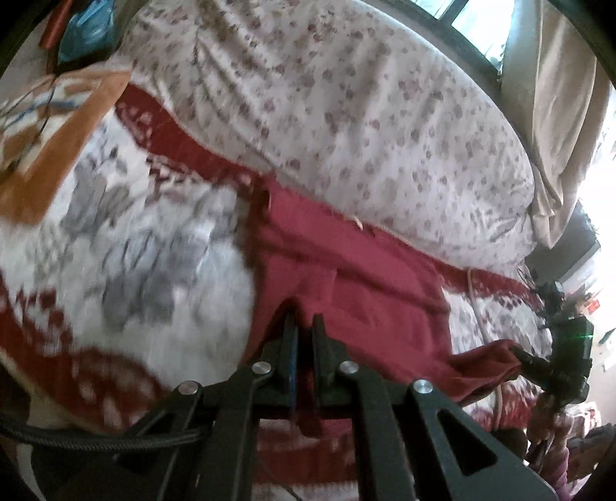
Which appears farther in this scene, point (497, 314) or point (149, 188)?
point (497, 314)

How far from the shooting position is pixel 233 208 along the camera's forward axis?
0.343m

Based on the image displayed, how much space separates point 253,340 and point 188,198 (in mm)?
243

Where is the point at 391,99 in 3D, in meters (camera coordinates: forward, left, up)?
(0.442, -0.204, 0.378)

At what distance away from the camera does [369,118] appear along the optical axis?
1.498 ft

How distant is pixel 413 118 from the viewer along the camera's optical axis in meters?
0.466

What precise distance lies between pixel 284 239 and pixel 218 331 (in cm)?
13.9

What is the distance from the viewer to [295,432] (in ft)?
0.601

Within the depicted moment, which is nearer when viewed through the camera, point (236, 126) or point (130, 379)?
point (130, 379)

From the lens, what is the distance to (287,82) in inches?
16.77

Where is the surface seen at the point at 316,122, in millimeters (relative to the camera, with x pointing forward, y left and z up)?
(455, -24, 296)

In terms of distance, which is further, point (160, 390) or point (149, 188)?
point (149, 188)

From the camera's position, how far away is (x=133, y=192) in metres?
0.288

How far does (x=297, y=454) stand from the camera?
0.549ft

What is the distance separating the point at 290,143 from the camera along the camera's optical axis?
1.509 ft

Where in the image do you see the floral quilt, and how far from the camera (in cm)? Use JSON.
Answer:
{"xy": [347, 108], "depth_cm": 44.9}

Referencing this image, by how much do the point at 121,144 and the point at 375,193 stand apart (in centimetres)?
53.1

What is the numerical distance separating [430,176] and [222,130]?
0.522 metres
